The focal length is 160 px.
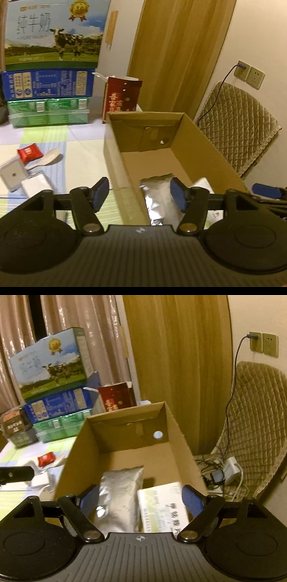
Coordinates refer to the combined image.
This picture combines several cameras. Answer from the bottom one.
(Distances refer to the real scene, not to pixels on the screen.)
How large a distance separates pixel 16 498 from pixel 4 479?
38.8 cm

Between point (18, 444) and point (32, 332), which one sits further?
point (32, 332)

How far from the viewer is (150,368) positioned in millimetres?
697

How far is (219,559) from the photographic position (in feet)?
0.130

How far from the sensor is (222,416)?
89.6cm

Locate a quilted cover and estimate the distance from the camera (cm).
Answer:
(269,427), 48.4 cm

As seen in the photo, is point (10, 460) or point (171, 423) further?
point (10, 460)

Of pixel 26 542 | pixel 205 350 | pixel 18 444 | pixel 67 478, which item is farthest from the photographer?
pixel 205 350

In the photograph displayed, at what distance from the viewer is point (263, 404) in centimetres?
50.1

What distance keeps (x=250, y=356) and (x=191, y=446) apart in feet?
2.024

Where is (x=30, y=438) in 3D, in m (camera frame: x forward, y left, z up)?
(0.608, 0.501, 0.008)

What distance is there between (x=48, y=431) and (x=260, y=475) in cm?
87.1

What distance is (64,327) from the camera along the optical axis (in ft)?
3.697

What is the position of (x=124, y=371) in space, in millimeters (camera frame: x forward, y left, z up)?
(1429, 170, 622)

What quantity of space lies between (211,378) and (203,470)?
470 millimetres

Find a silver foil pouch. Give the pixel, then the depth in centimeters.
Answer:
(119, 498), 29.0 centimeters

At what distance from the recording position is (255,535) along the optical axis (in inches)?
1.83

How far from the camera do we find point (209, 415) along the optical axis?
34.63 inches

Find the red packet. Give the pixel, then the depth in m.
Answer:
(46,458), 0.489 m

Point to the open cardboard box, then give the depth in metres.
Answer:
[83,454], 0.362 metres

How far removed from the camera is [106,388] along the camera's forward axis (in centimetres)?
49.7
